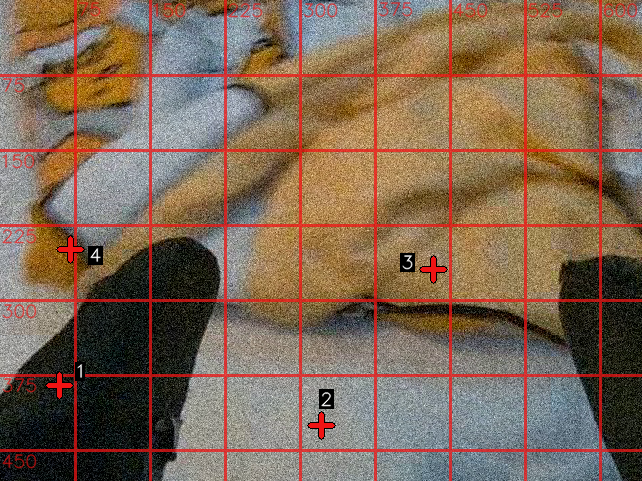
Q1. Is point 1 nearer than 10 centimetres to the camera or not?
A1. Yes

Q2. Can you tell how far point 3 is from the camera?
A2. I'd say 25.4 centimetres.

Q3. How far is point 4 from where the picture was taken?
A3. 28.3 centimetres, roughly.

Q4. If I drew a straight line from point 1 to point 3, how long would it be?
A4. I get 20.8 centimetres.

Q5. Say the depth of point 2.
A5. Approximately 27.3 centimetres.

